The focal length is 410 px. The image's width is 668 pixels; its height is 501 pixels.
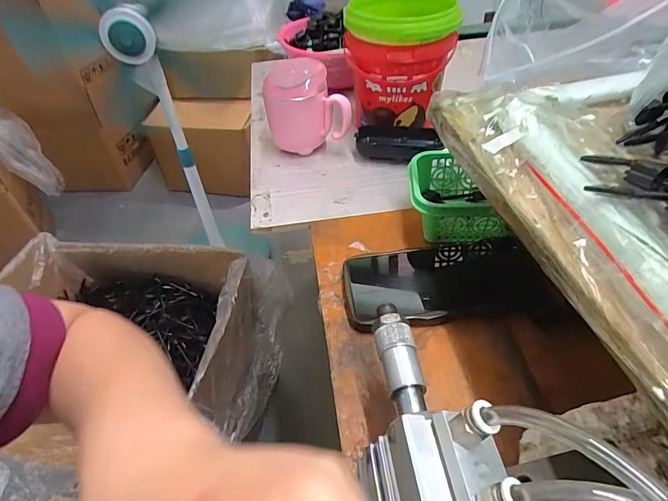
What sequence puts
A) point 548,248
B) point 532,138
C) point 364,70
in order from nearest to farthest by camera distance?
1. point 548,248
2. point 532,138
3. point 364,70

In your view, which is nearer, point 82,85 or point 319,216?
point 319,216

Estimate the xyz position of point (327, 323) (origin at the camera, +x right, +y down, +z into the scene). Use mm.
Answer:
(-5, 61, 350)

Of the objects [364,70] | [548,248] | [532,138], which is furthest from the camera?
[364,70]

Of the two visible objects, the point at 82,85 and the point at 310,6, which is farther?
the point at 82,85

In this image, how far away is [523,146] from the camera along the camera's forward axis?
10.35 inches

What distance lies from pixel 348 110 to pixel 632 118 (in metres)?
0.303

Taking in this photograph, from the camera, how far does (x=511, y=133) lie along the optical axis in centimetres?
27.2

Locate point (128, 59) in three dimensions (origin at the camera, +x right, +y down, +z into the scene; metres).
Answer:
(-0.441, -0.409, 0.882)

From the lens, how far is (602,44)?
362 millimetres

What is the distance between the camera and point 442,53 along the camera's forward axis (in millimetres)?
469

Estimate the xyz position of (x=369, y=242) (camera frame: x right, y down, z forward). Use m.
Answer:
(0.036, -0.008, 0.421)

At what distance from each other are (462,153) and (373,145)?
0.246 meters

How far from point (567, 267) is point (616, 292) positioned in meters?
0.025

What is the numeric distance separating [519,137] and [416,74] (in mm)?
245

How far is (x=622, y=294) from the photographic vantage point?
0.592 ft

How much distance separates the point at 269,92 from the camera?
0.493 m

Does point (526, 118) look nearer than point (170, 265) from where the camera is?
Yes

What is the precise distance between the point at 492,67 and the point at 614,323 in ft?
1.044

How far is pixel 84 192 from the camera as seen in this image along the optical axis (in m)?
1.748

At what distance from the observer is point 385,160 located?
1.686 ft

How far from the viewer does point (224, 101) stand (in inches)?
59.86

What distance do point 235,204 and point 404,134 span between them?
1236mm
